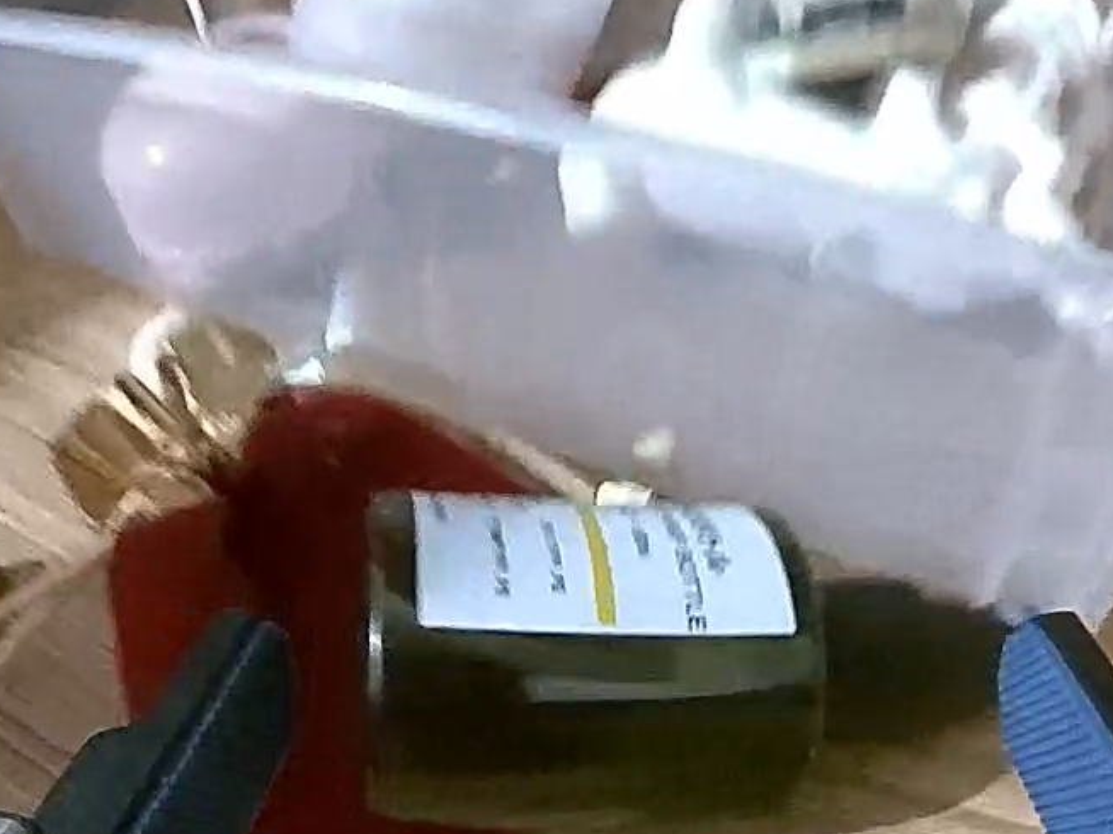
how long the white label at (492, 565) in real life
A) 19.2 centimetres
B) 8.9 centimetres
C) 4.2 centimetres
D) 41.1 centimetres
C) 4.2 centimetres

